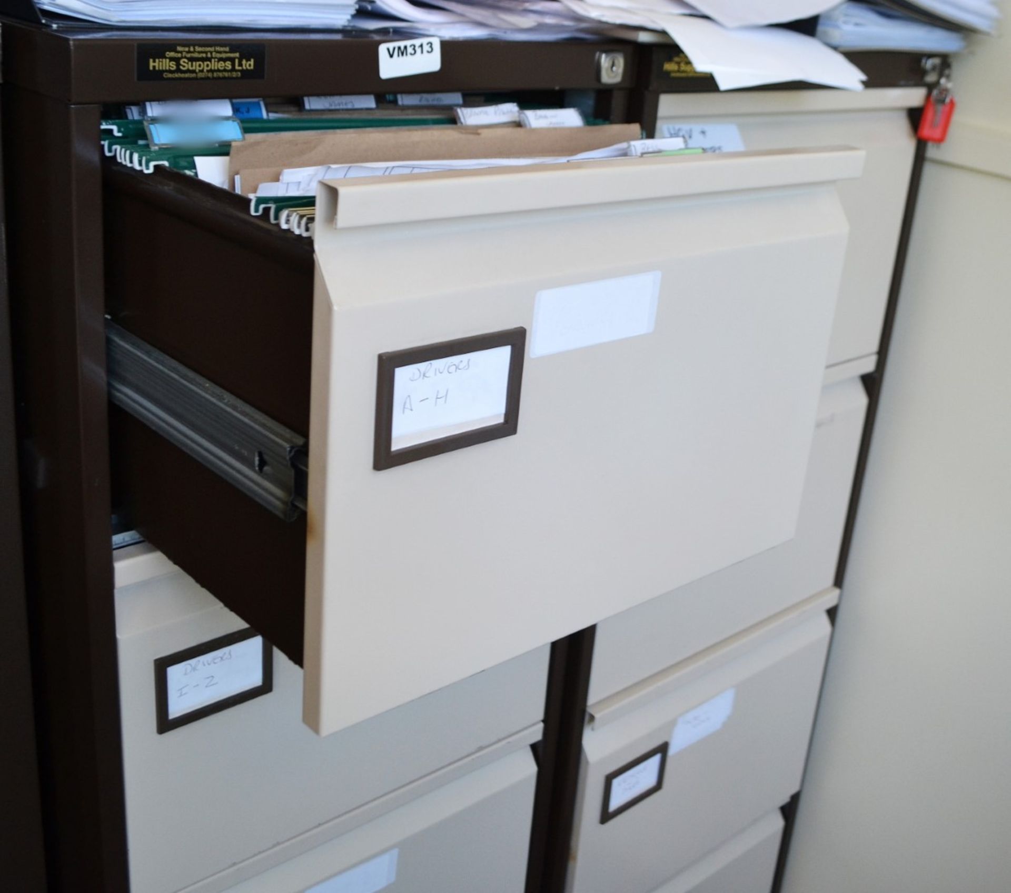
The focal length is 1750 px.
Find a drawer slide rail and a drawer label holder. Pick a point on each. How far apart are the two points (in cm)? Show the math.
Drawer slide rail: pixel (209, 424), depth ≈ 123.2 cm
Drawer label holder: pixel (447, 397), depth ≈ 112.7 cm
Difference across the image ≈ 17.2 cm
Depth difference = 123.2 − 112.7 = 10.5 cm
Distance = √(difference across the image² + depth difference²) = √(17.2² + 10.5²) = 20.2 cm
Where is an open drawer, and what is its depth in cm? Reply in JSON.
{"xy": [522, 386], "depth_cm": 116.8}
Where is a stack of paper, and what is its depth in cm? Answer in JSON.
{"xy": [319, 173], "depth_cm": 123.8}
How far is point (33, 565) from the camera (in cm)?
148.5
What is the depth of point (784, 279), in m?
1.331
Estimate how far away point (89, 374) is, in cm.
132.3
